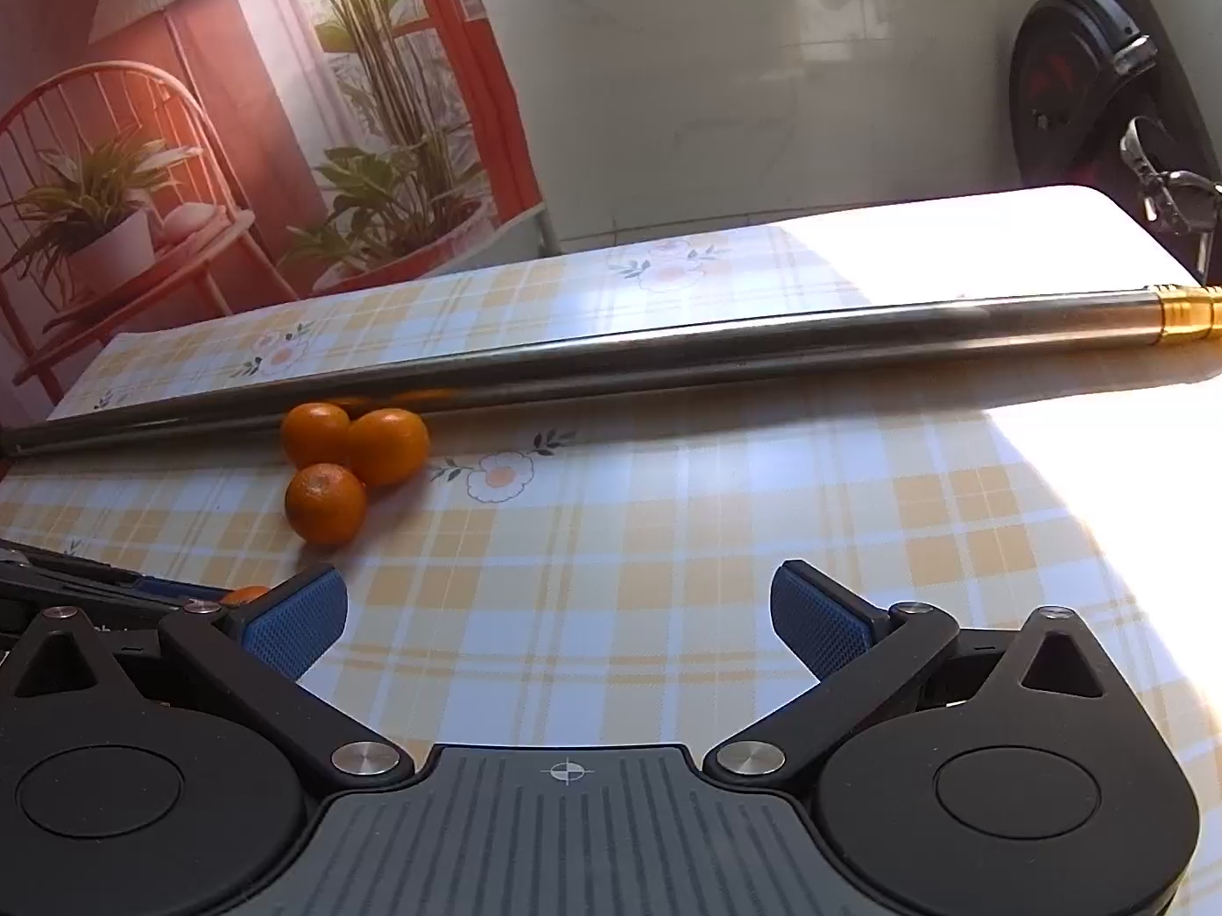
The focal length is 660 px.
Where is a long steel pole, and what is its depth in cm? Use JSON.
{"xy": [859, 336], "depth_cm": 26.2}
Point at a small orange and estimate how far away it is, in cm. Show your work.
Position in the image: (324, 503)
Opposite edges: (325, 463), (325, 545)
Size in pixels = 545 - 463 = 82 px
True size ~ 3.6 cm
Distance from the camera = focal length * true size / size in pixels = 660 * 3.6 / 82 = 29.0 cm
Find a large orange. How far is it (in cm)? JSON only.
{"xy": [314, 427], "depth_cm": 30.7}
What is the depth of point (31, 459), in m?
0.443
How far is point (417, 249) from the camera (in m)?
1.087
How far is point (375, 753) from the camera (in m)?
0.058
